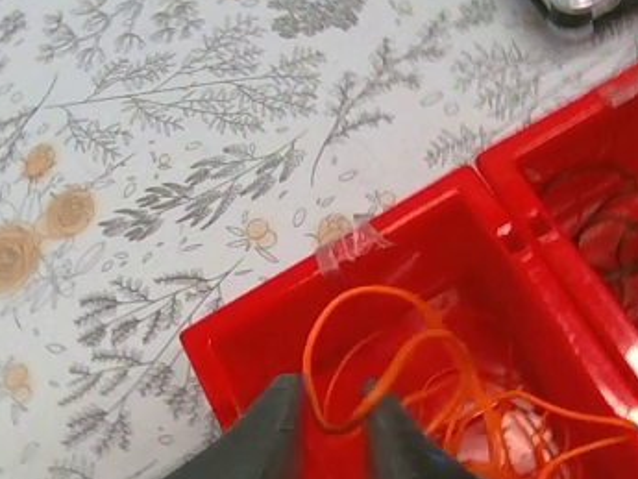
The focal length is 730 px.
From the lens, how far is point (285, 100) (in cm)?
37.8

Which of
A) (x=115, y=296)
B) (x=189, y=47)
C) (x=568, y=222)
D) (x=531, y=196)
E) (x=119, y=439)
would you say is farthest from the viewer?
(x=189, y=47)

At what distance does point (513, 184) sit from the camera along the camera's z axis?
0.245 metres

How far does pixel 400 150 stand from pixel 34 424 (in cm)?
21.8

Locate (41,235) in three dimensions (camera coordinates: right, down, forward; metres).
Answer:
(-0.144, -0.001, 0.382)

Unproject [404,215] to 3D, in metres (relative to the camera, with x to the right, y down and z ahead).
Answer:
(0.029, -0.008, 0.251)

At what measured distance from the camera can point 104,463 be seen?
32.5 centimetres

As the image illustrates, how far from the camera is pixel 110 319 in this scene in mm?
353

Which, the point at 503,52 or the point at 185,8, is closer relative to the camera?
the point at 503,52

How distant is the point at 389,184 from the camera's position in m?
0.346

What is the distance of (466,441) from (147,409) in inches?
5.80

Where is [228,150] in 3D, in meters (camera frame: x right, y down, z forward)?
(-0.045, -0.044, 0.374)

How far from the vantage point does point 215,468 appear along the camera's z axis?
9.2 centimetres

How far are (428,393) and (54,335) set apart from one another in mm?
188

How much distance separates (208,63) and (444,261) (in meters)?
0.191

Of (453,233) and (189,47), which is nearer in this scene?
(453,233)

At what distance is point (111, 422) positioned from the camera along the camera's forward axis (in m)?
0.332

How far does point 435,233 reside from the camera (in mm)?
259

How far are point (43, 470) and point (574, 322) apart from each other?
0.248 meters

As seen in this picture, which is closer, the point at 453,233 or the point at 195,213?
the point at 453,233

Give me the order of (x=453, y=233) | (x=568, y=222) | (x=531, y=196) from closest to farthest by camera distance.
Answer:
(x=531, y=196) < (x=453, y=233) < (x=568, y=222)

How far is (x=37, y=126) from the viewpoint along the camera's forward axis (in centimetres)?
41.0

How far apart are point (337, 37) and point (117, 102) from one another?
0.124m
